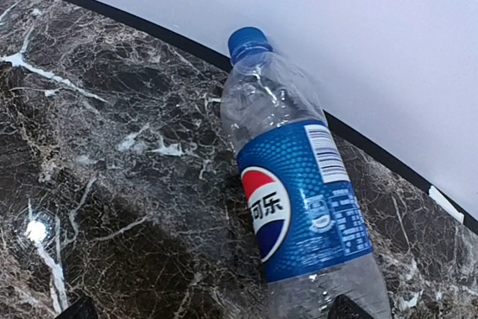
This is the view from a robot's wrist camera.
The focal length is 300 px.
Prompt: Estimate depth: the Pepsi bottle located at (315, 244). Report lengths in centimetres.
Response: That's 12.3 centimeters.

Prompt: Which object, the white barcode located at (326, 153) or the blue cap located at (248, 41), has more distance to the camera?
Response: The blue cap sits farther back.

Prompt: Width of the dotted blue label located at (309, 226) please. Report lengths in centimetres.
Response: Approximately 5.3 centimeters.

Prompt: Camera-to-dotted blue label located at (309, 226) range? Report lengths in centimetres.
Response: 12.6 centimeters or so.

